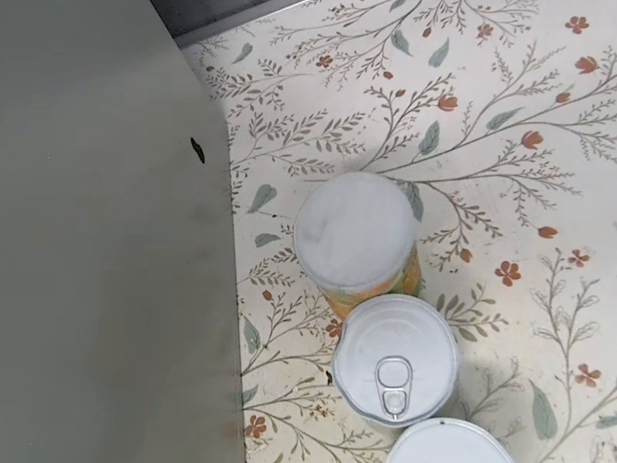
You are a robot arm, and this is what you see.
Input: Find the distance between the spot at (351, 397) and the camera. Round it.
Output: roughly 30 cm
Input: Depth of the spot at (29, 73) from the viewer? Round it.
Output: roughly 23 cm
Input: Between the spot at (4, 194) and the spot at (540, 424), how much farther out is the latter? Round it.
Output: roughly 12 cm
